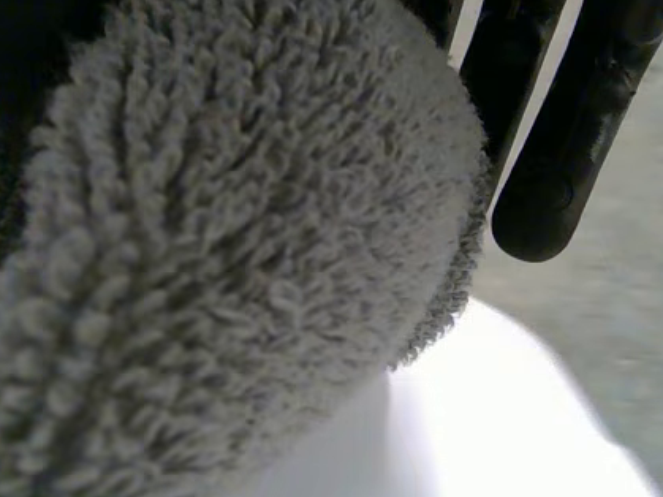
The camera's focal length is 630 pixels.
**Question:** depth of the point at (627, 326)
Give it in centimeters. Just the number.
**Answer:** 48.7

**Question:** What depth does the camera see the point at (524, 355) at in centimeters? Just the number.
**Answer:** 40.8

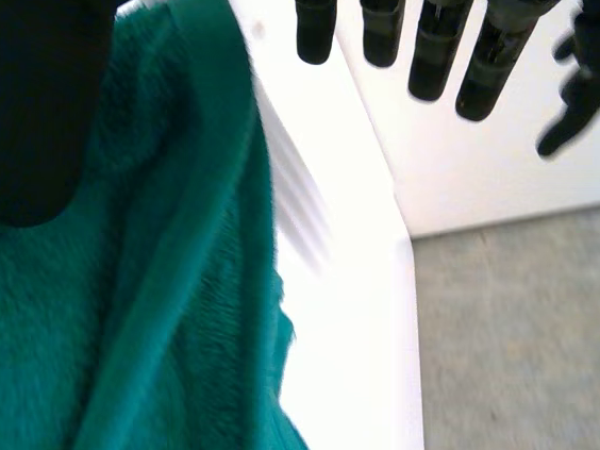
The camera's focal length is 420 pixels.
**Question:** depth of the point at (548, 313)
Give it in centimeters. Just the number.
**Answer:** 66.5

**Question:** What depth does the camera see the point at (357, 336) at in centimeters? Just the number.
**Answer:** 42.4

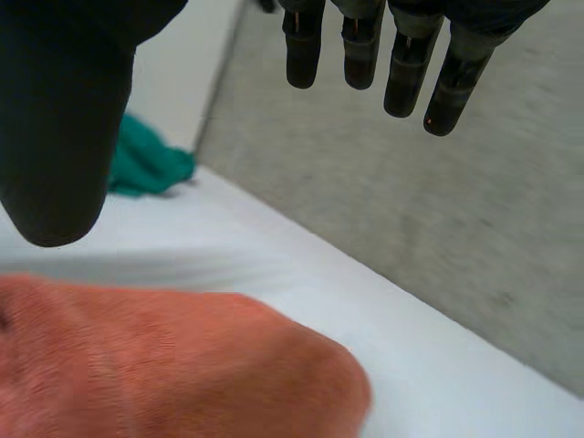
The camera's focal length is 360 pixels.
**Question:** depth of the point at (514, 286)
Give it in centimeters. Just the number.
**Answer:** 54.7

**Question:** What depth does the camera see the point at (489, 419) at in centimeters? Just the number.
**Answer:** 36.0

